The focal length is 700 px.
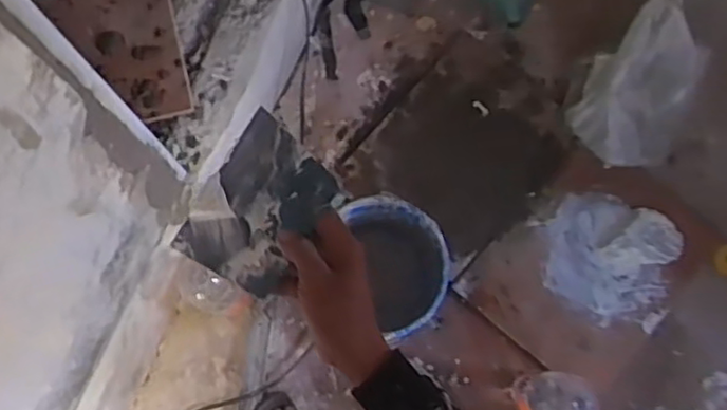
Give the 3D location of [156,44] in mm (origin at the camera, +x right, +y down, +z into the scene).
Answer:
(-386, -299, 1315)

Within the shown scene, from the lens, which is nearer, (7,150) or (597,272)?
(7,150)

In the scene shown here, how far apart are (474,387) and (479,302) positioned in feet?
0.615

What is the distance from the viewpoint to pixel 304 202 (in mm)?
592

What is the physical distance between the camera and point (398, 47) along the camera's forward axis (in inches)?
65.77

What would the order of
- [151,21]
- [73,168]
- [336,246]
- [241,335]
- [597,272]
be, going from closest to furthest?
[336,246], [73,168], [151,21], [241,335], [597,272]

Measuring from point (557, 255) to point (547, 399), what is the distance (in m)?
0.466

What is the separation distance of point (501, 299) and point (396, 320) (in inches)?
9.77

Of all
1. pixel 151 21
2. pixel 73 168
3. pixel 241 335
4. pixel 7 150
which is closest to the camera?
pixel 7 150

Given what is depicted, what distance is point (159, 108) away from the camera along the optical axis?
1.295 meters

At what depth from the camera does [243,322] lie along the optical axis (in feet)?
4.974

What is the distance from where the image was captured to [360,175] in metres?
1.593

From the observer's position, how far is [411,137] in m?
1.695

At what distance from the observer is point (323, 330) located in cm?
55.6

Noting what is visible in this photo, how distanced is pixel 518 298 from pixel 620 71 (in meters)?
0.590

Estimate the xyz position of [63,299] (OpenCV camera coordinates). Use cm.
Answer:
(-42.0, 13.3, 98.6)

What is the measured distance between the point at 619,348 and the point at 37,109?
1370mm

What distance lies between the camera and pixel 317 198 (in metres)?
0.589

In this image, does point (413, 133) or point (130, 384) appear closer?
point (130, 384)

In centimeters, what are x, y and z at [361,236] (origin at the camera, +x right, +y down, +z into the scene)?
(-0.3, 6.6, 148.8)

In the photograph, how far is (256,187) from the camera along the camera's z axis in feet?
1.983

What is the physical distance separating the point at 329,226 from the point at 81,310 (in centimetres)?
62.7

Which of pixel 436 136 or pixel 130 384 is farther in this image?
pixel 436 136
